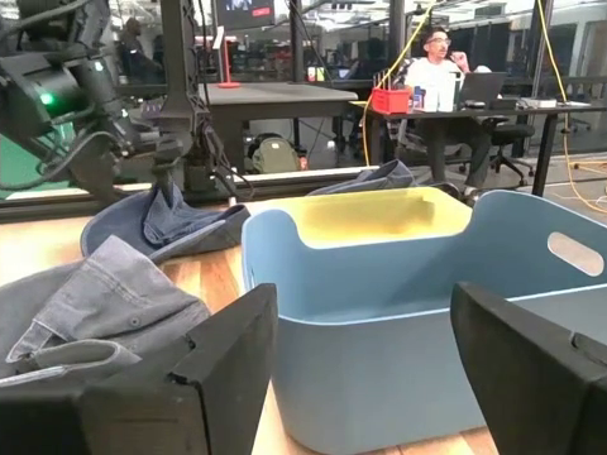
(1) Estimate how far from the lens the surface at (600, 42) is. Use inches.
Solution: 159.6 in, roughly.
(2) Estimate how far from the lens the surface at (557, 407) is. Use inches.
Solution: 2.5 in, roughly.
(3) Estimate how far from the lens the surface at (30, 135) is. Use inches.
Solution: 17.3 in, roughly.
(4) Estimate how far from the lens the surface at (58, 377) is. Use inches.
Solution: 11.0 in, roughly.
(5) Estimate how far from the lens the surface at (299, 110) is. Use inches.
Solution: 46.2 in, roughly.
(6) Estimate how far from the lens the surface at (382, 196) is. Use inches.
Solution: 22.7 in, roughly.
